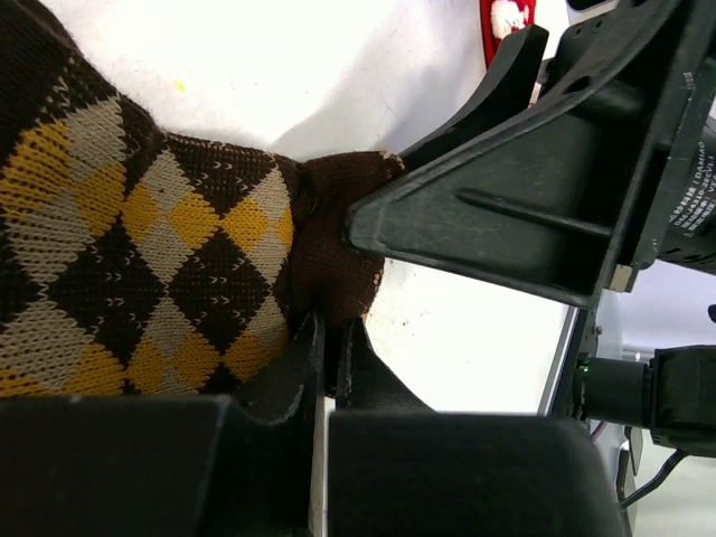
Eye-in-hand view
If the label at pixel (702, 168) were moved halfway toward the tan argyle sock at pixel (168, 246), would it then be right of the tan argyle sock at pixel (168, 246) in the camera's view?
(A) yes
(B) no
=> A
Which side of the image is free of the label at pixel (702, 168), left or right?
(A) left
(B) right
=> A
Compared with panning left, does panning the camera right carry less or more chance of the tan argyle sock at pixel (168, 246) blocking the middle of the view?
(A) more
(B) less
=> B
